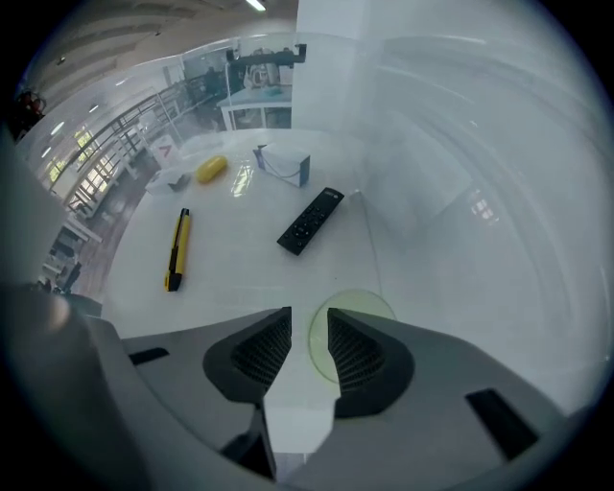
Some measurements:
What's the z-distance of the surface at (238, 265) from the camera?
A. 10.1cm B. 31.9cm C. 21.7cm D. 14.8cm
C
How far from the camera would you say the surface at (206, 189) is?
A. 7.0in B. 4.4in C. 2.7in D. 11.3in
D
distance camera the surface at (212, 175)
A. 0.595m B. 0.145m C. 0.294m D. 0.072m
C
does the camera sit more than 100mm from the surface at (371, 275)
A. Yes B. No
A
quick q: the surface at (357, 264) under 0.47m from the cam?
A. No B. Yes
B
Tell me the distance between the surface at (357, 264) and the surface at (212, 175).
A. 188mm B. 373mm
B
